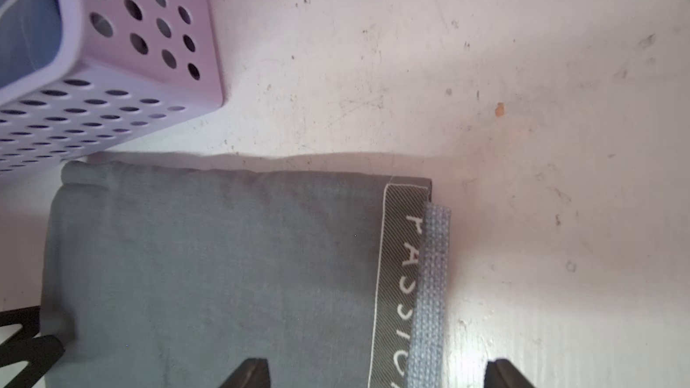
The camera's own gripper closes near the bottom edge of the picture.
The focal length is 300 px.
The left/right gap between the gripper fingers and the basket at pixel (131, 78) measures 0.113 metres to the left.
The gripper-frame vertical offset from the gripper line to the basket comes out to 0.078 metres up.
